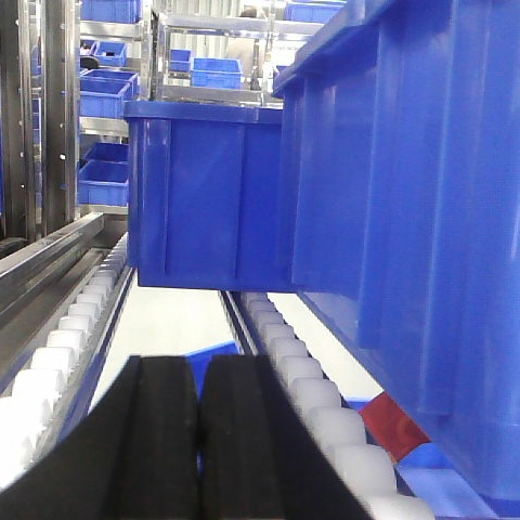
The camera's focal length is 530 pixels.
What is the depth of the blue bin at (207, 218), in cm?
51.3
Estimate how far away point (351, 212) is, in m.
0.300
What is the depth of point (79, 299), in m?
0.490
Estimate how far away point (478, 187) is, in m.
0.178
